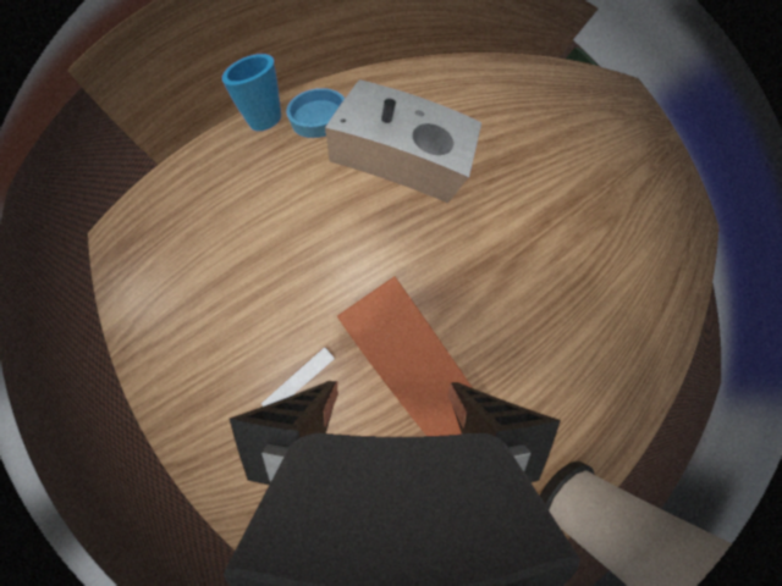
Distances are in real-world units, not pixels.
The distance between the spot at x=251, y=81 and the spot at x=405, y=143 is 14.6 centimetres.
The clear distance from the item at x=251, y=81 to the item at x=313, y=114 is 1.0 centimetres.
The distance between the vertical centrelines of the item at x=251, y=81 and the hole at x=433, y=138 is 18.1 centimetres.
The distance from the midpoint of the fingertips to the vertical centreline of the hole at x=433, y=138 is 18.6 centimetres.
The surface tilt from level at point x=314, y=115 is 0 deg.
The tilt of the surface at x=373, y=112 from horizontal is 0 deg.
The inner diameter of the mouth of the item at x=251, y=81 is 4.0 centimetres.
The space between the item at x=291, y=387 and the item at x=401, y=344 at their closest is 2.3 centimetres.
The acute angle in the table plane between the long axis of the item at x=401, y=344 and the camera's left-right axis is 54 deg.
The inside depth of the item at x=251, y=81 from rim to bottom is 7.0 centimetres.
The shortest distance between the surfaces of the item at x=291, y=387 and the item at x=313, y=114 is 20.1 centimetres.
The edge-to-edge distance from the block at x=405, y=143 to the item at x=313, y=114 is 0.6 centimetres.
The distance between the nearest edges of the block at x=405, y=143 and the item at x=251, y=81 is 7.3 centimetres.
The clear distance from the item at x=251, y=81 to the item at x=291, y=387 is 22.9 centimetres.
